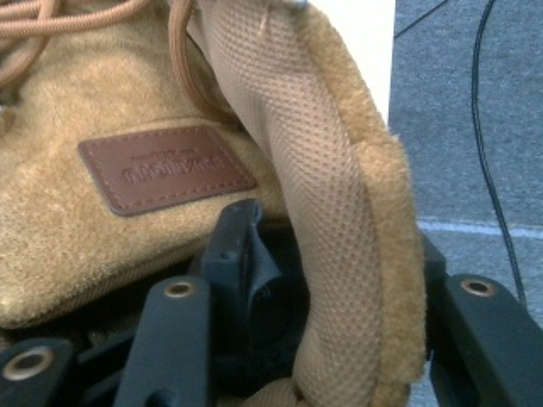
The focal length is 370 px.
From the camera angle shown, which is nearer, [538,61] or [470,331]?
[470,331]

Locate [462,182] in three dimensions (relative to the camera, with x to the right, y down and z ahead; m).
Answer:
(0.460, -0.051, 0.883)

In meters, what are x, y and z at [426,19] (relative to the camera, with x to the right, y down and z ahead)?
(0.385, -0.457, 0.906)

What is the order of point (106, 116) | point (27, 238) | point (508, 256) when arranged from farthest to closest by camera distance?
1. point (508, 256)
2. point (106, 116)
3. point (27, 238)

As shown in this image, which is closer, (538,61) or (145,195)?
(145,195)

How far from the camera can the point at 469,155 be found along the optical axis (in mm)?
886

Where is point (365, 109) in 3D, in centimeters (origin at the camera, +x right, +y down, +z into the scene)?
(1.8, -1.8, 7.0)

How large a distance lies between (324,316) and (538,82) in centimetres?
108.1

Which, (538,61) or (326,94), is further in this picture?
(538,61)

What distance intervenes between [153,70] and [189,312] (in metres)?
0.10

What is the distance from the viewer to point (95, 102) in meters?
0.13

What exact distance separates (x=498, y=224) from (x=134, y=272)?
960 millimetres

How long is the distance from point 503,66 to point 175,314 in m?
1.07

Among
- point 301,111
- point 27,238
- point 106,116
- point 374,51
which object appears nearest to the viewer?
point 301,111

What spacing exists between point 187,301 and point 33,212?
0.07 metres

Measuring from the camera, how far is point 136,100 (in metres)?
0.13

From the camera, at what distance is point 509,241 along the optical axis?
85.7cm

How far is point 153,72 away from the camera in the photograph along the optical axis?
0.13 metres

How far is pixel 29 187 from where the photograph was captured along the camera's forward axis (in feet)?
0.36

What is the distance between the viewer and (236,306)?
72mm

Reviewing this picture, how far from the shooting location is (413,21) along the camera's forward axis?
0.91 m

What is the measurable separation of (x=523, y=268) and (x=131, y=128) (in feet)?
3.21

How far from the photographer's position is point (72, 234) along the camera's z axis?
0.355 feet
